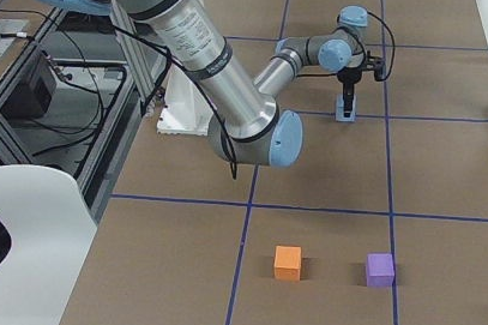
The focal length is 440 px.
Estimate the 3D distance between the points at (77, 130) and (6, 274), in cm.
113.4
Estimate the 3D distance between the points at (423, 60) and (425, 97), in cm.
21.1
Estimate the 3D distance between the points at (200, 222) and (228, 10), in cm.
106.8
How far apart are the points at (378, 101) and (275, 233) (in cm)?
62.9
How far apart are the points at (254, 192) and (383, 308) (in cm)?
49.0
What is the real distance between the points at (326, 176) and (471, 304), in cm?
53.0
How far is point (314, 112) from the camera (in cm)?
146.6
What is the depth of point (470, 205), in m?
1.252
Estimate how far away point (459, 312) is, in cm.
106.5
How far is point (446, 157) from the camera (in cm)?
135.5
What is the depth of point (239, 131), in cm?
86.2
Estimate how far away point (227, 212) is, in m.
1.232
